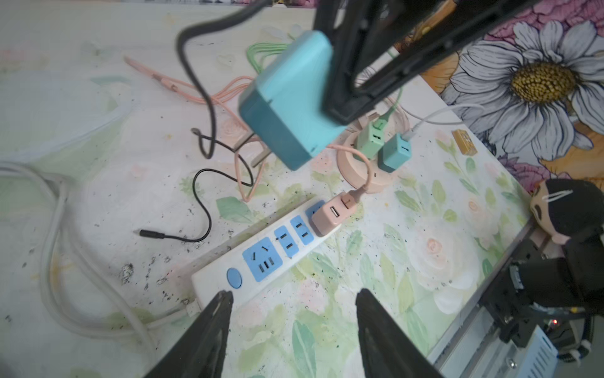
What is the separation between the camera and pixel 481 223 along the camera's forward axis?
40.0 cm

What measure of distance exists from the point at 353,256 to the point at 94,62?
47.1 cm

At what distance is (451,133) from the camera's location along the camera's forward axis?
51.1cm

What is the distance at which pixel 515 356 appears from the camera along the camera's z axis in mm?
294

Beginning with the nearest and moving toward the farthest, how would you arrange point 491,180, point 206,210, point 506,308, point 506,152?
point 206,210 < point 506,308 < point 491,180 < point 506,152

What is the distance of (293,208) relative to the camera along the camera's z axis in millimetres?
304

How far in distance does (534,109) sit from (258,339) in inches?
28.81

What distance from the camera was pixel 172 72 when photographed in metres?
0.355

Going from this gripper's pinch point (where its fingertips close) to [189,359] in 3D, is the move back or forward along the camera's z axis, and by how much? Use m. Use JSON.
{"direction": "back", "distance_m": 0.034}

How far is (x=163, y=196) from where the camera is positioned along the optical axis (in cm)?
26.1

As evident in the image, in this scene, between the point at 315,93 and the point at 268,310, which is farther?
the point at 268,310

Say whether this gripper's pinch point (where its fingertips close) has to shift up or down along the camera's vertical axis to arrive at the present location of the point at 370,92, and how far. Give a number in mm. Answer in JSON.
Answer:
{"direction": "up", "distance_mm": 86}

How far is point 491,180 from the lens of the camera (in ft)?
1.546

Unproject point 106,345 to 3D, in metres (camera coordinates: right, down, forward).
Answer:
(-0.168, 0.137, 0.190)

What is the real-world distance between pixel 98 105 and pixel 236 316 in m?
0.320

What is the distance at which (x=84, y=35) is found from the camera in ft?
1.115

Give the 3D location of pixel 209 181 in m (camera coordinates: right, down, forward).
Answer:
(-0.115, 0.000, 0.286)

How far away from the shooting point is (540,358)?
0.997ft

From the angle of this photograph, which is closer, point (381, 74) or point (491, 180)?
point (381, 74)

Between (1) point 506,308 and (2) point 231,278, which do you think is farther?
(1) point 506,308

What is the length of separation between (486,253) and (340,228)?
0.280 meters

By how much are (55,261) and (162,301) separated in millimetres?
107

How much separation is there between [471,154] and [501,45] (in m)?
0.265

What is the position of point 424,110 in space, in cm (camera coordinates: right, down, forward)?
(32.2, -16.5, 52.4)

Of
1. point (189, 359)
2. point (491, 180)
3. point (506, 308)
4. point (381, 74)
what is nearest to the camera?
point (189, 359)

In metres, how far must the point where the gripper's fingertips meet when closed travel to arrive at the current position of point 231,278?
0.143

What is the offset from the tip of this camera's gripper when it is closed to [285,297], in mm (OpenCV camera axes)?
(-10, 76, 154)
